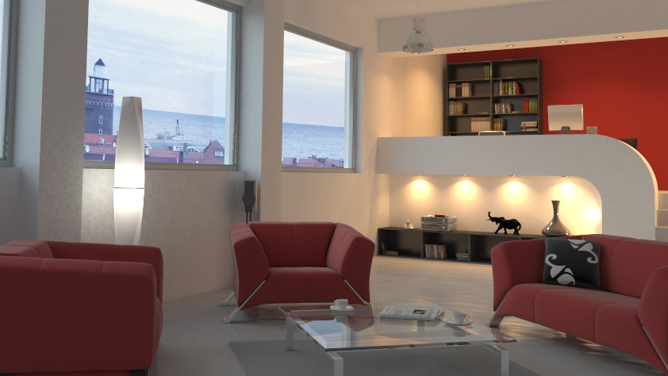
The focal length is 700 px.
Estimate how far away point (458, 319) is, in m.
4.212
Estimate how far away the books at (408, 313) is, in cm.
447.4
